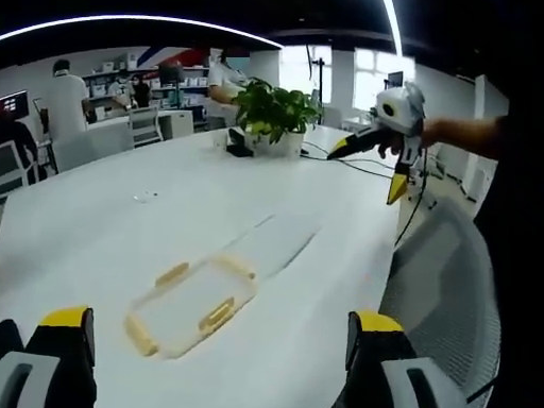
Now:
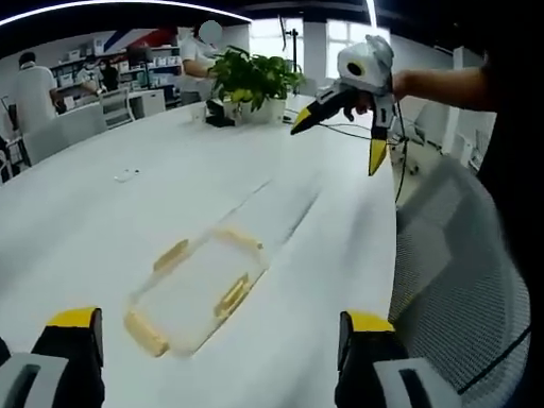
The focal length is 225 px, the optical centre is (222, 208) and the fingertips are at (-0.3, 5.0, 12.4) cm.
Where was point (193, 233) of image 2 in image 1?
[195, 257]
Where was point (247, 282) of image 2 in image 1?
[232, 305]
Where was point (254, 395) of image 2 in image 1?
[233, 404]
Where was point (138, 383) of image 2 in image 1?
[127, 375]
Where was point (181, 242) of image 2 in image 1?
[182, 264]
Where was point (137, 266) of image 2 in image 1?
[140, 279]
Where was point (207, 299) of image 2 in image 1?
[197, 315]
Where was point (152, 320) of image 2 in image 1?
[146, 326]
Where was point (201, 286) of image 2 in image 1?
[193, 303]
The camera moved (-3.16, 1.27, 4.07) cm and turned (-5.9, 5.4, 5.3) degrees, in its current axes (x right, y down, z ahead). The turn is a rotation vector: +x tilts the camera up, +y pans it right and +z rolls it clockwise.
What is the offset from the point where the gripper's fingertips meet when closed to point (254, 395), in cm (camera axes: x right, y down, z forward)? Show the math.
In image 1: (233, 404)
Lens distortion: too large to triangulate
Estimated depth ≈ 15.7 cm
Right of the camera ≈ 3.1 cm
Down from the camera ≈ 17.8 cm
Offset = (right, down, depth) - fingertips = (3.1, 17.8, 15.7) - (-0.3, 5.0, 12.4) = (3.4, 12.8, 3.3) cm
Between the fingers? no
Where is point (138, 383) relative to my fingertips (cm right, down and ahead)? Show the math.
In image 1: (127, 375)
Lens distortion: too large to triangulate
Estimated depth ≈ 16.5 cm
Right of the camera ≈ -8.5 cm
Down from the camera ≈ 17.7 cm
Offset = (right, down, depth) - fingertips = (-8.5, 17.7, 16.5) - (-0.3, 5.0, 12.4) = (-8.2, 12.7, 4.1) cm
Between the fingers? no
